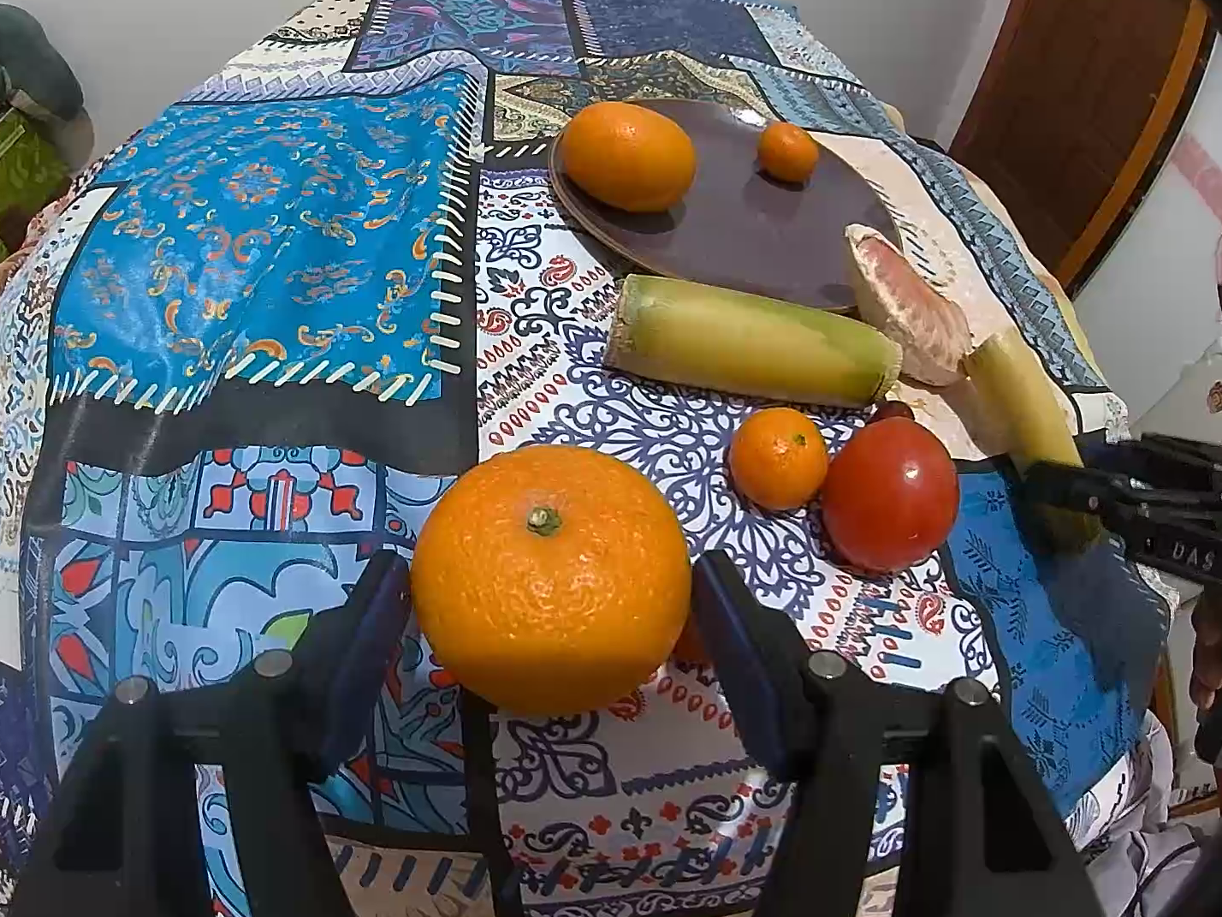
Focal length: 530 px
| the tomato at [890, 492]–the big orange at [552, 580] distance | 4.1 inches |
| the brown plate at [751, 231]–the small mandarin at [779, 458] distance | 5.7 inches |
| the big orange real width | 2.3 inches |
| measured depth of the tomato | 5.1 inches |
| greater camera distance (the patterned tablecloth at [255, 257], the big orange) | the patterned tablecloth |
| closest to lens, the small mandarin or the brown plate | the small mandarin |
